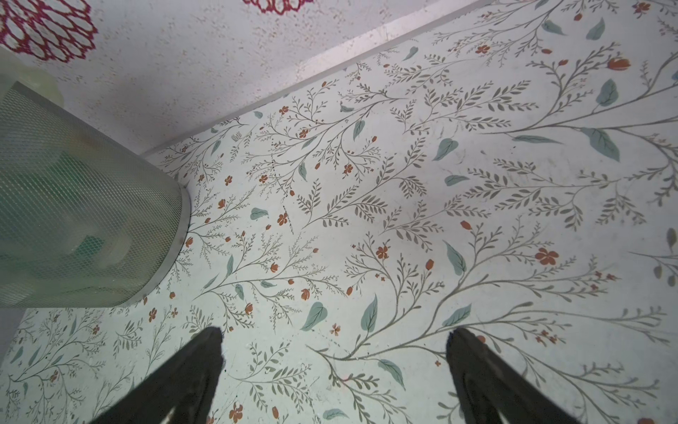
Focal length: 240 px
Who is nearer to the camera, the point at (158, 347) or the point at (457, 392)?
The point at (457, 392).
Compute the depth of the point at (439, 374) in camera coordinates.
19.8 centimeters.
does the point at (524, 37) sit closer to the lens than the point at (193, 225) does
Yes.
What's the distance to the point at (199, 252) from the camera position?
36.1 centimeters.
